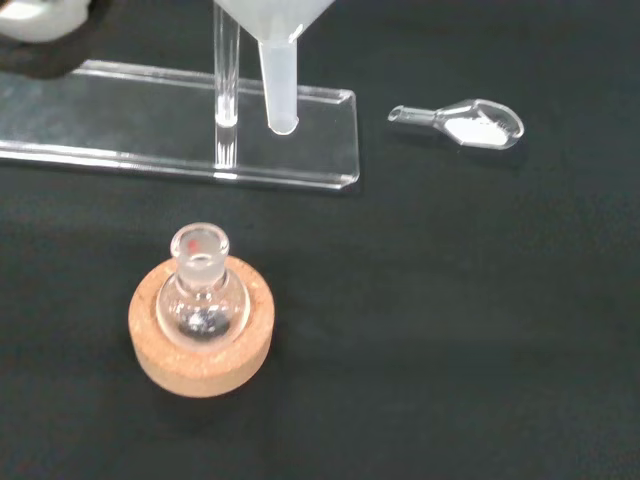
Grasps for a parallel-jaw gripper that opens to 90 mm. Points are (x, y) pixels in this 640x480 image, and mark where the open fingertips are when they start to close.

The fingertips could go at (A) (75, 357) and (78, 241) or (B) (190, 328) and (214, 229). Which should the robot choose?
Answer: B

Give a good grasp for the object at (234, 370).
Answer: [[151, 265], [247, 261]]

